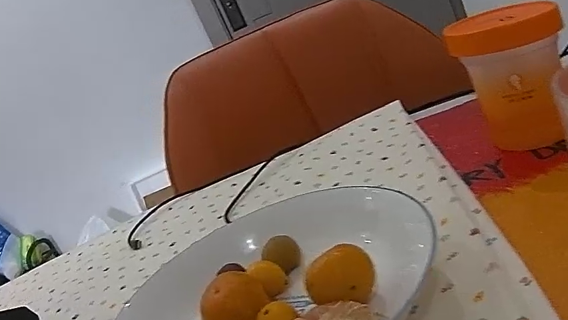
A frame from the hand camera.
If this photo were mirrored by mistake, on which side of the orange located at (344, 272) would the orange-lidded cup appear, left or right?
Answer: left
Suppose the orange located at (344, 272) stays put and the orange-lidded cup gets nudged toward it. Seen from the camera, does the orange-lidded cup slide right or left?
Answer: left
